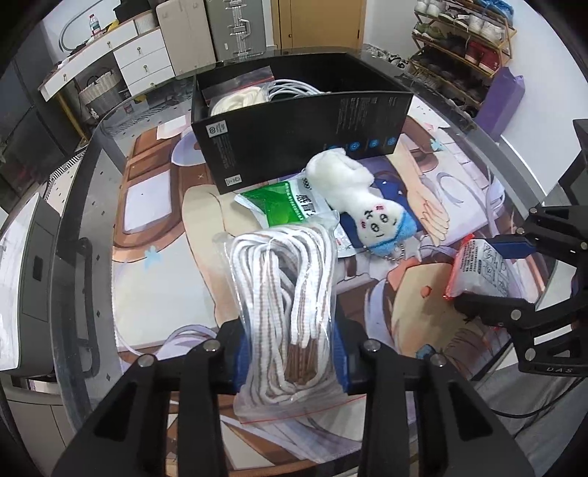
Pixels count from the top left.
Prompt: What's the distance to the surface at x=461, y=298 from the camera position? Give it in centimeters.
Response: The range from the camera to the surface at x=461, y=298 is 12 centimeters.

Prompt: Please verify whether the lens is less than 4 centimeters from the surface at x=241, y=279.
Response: No.

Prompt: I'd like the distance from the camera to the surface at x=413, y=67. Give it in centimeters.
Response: The camera sees the surface at x=413, y=67 at a depth of 112 centimeters.

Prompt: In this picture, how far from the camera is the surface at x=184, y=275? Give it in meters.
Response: Seen from the camera, the surface at x=184, y=275 lies at a depth of 0.15 meters.

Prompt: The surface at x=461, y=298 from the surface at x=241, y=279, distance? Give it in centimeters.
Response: From the surface at x=461, y=298 to the surface at x=241, y=279 it is 14 centimeters.

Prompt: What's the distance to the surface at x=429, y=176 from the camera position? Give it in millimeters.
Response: From where the picture was taken, the surface at x=429, y=176 is about 189 millimeters away.

